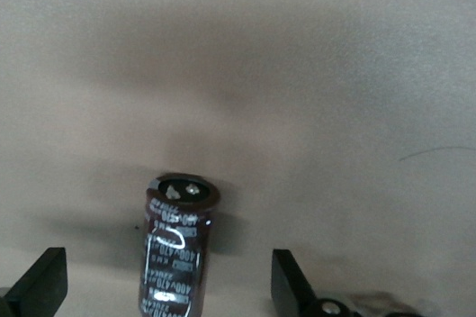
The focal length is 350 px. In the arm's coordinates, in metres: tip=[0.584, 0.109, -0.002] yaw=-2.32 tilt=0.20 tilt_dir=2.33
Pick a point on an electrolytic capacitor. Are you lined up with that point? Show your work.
Electrolytic capacitor: at (176, 252)
Where the gripper would land: (169, 268)
Error right in the picture ≈ 0.006 m
Error up in the picture ≈ 0.023 m
Picture right, in the arm's axes = (cos(yaw), sin(yaw)) = (cos(-2.32), sin(-2.32)) = (-0.681, -0.732)
Picture up, in the arm's axes = (-sin(yaw), cos(yaw)) = (0.732, -0.681)
Move = error right × picture right + error up × picture up = 0.006 × (-0.681, -0.732) + 0.023 × (0.732, -0.681) = (0.013, -0.020) m
Target = tip + move = (0.584, 0.109) + (0.013, -0.020) = (0.597, 0.089) m
Distance to move = √(0.013² + (-0.020)²) = 0.024 m
Lined up (within 0.02 m)? 0.024 ≥ 0.02, so no
